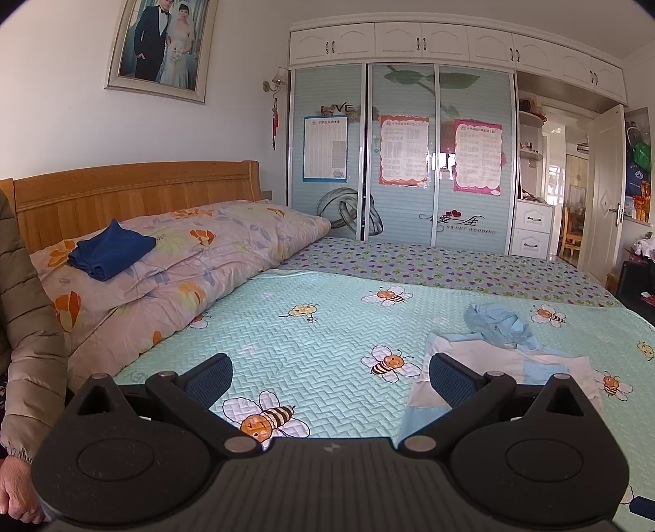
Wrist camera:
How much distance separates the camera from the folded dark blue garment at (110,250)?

approx. 0.722 m

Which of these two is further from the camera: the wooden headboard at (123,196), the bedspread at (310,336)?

the wooden headboard

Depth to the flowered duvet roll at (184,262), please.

approx. 0.916 m

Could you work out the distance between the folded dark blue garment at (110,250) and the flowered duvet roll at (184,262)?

approx. 0.259 m

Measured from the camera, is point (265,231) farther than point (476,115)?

no

